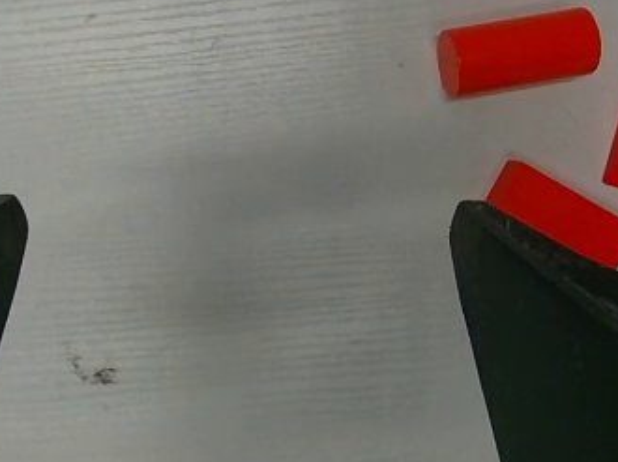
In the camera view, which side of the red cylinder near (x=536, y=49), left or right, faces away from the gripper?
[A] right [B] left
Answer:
[A]
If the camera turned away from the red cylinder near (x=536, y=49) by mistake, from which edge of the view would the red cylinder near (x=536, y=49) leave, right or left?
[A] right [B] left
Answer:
[A]
